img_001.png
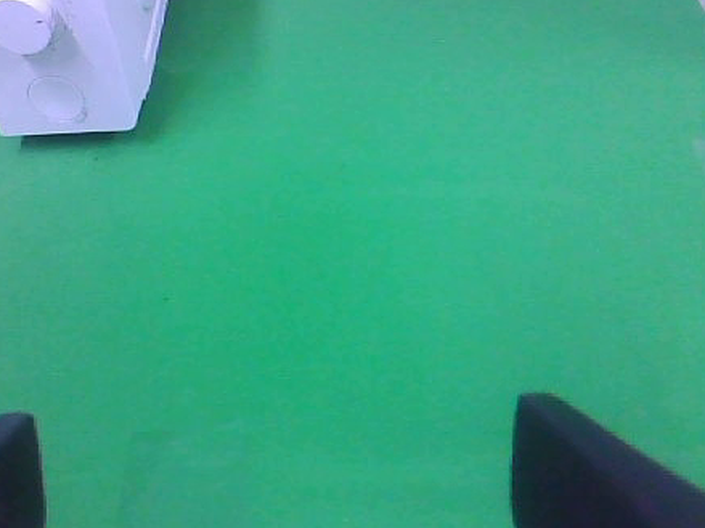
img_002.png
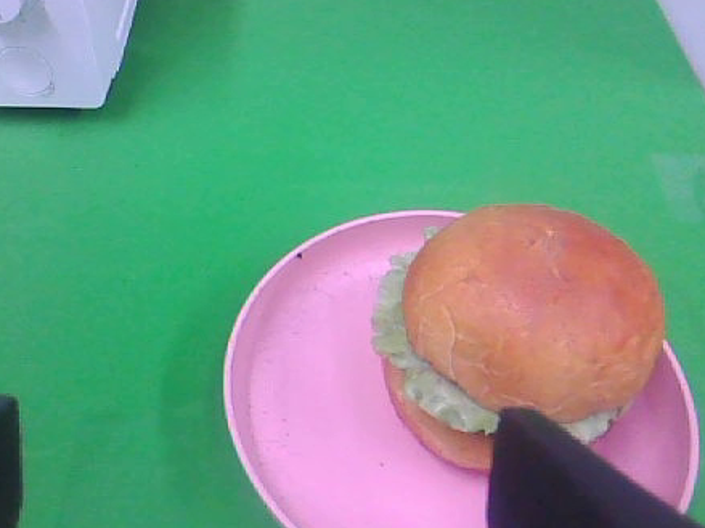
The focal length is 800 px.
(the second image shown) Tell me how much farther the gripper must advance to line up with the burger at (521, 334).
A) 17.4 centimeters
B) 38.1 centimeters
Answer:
A
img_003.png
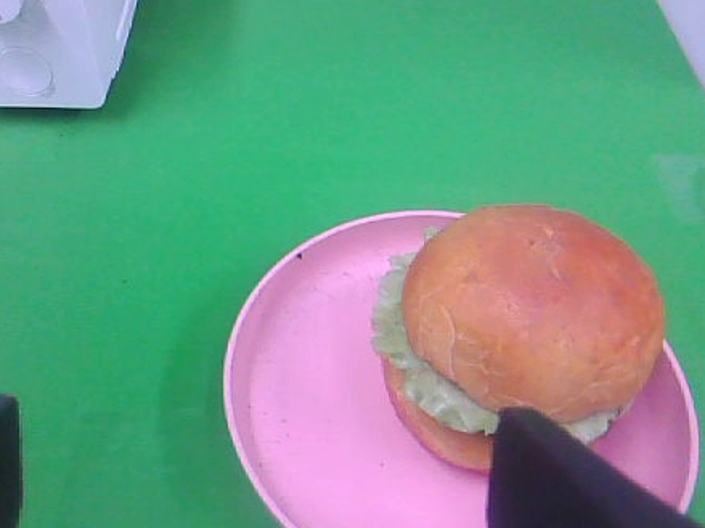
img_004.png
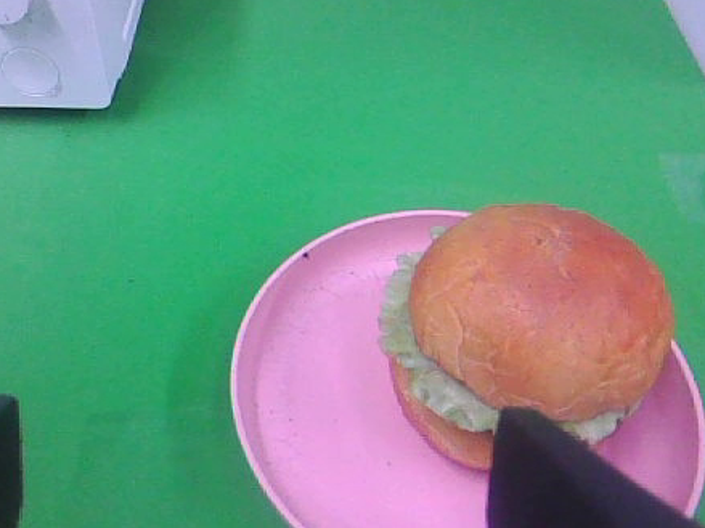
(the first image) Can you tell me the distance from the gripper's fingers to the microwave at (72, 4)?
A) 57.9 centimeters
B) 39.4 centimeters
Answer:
B
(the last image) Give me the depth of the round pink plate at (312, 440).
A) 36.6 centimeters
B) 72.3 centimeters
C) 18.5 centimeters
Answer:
A
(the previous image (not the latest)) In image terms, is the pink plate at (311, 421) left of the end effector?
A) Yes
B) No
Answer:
B
